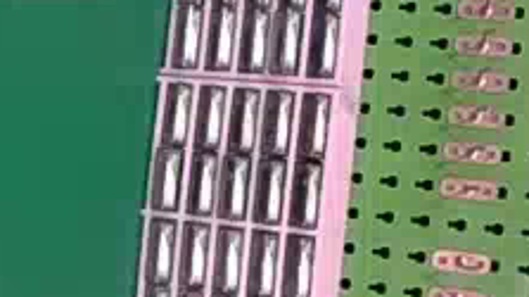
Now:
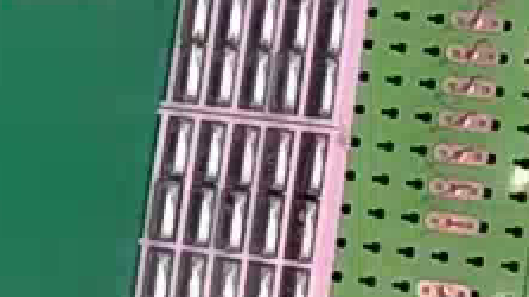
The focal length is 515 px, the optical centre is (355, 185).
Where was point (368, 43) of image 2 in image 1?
[376, 4]
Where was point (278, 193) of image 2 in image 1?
[280, 158]
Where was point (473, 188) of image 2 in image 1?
[490, 152]
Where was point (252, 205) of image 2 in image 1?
[254, 171]
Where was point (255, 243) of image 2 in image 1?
[257, 211]
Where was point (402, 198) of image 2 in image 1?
[415, 165]
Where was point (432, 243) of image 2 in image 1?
[449, 211]
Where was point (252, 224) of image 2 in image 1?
[255, 191]
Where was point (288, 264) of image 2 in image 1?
[292, 232]
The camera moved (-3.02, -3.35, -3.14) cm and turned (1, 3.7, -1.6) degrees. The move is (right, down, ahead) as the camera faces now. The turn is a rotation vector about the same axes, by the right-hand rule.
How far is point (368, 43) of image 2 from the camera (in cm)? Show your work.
Same point in image 1: (376, 4)
Lens distortion: small
Without the rotation = (376, 4) rotated by (-1, -3.7, 1.6) degrees = (348, 14)
Disparity in y = 14 - 43 = -29 px
Pixels from centre = 14 - 185 = -171 px
Depth = (focal length · move down - pixels from centre · move ahead) / disparity = (515 · (-3.35) - (-171) · (-3.14)) / (-29) = (-1725.25 - 536.94) / (-29) = -2262.19 / (-29) = 78.0 cm
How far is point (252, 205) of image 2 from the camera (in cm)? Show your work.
Same point in image 1: (254, 171)
Lens distortion: small
Without the rotation = (254, 171) rotated by (-1, -3.7, 1.6) degrees = (219, 177)
Disparity in x = 219 - 252 = -33 px
Pixels from centre = 219 - 355 = -136 px
Depth = (focal length · move right - pixels from centre · move ahead) / disparity = (515 · (-3.02) - (-136) · (-3.14)) / (-33) = (-1555.3 - 427.04) / (-33) = -1982.34 / (-33) = 60.1 cm
